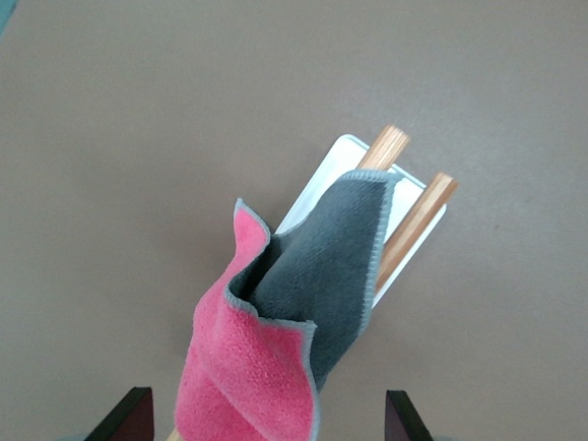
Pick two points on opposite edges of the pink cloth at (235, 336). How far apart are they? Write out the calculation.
Actual size ≈ 6.4 cm
Endpoints: (194, 328), (309, 351)
Apparent size = √((309 - 194)² + (351 - 328)²) = 117 px
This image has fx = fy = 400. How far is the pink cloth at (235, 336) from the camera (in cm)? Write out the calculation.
Distance from the camera = focal length · actual size / apparent size = 400 · 6.4 / 117 = 21.9 cm
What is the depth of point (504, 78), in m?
0.305
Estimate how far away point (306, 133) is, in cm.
32.9
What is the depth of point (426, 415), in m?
0.349
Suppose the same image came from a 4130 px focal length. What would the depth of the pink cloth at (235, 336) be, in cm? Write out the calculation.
Distance from the camera = focal length · actual size / apparent size = 4130 · 6.4 / 117 = 225.9 cm
